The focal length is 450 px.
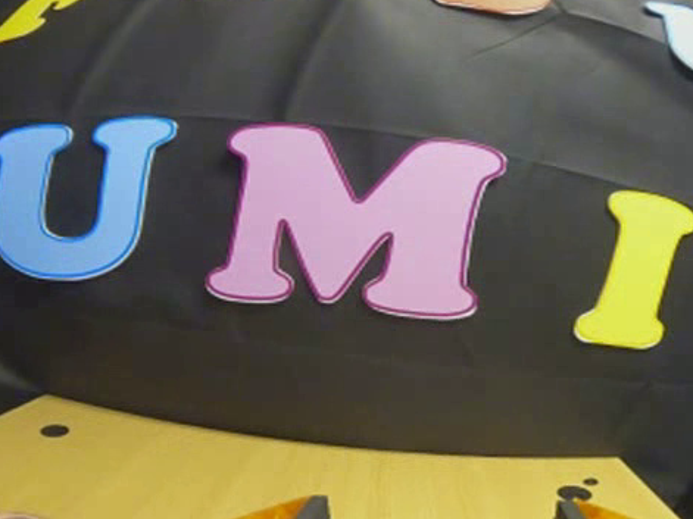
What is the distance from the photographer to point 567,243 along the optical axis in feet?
1.958

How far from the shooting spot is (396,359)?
2.116ft

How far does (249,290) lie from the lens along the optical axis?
64.0cm

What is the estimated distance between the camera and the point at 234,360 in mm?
667

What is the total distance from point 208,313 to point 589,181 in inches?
23.97

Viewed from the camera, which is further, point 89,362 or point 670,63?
point 89,362

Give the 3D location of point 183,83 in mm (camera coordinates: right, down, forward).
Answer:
(-269, -328, 592)

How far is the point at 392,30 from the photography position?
574mm

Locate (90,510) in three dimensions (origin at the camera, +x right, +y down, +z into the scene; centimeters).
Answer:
(-39.8, 35.3, 44.2)

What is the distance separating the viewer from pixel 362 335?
0.642 m

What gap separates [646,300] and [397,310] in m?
0.405

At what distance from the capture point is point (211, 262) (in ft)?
2.093

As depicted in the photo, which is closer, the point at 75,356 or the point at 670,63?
the point at 670,63

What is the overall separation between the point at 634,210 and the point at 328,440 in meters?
0.653

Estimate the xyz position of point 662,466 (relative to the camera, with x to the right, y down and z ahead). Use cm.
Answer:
(64.2, 45.8, 64.3)

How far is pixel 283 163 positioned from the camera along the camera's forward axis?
60.5cm

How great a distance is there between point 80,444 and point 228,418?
313 millimetres

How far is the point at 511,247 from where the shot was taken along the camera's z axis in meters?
0.604

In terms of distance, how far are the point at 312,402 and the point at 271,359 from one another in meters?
0.103

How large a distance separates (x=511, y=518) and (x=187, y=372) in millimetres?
566
